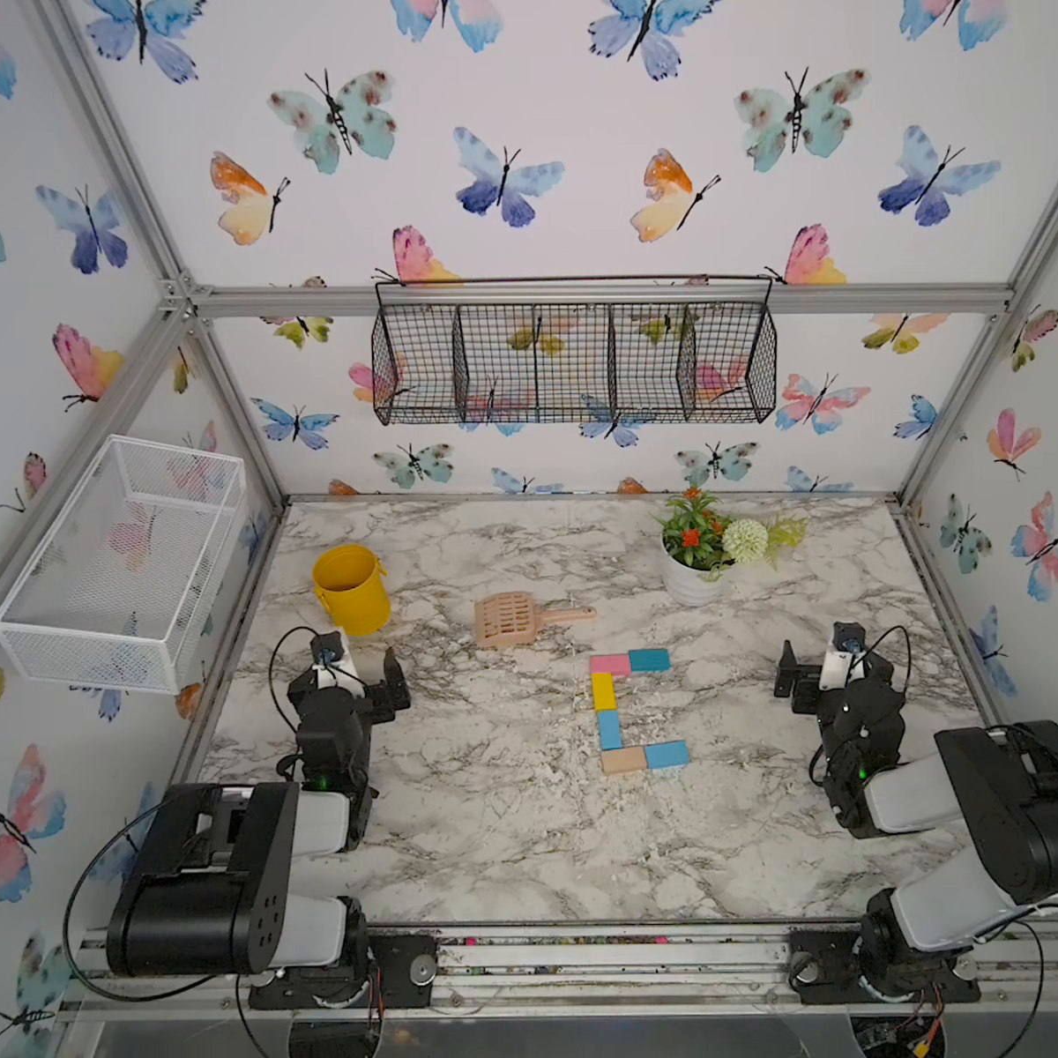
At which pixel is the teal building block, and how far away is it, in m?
(641, 659), 1.010 m
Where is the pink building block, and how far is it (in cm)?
(615, 665), 100.6 cm
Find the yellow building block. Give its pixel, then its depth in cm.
(603, 694), 97.2 cm
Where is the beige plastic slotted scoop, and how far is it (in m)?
(503, 620), 1.050 m
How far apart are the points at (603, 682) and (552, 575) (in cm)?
22.2
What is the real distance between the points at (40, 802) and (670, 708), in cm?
76.9
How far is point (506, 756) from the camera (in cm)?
91.8
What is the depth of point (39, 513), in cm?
67.2
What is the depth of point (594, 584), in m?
1.11
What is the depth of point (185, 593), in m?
0.65
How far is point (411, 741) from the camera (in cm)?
93.7
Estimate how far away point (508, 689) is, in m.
0.98
